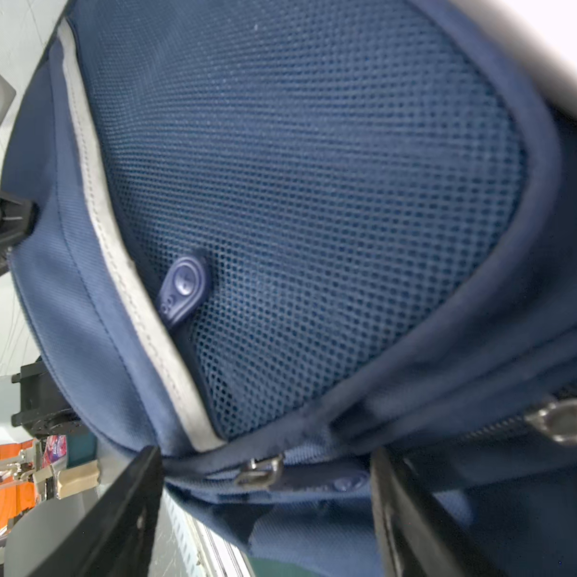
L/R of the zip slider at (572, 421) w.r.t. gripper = right
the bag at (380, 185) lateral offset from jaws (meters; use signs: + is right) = 0.027
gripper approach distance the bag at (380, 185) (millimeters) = 9
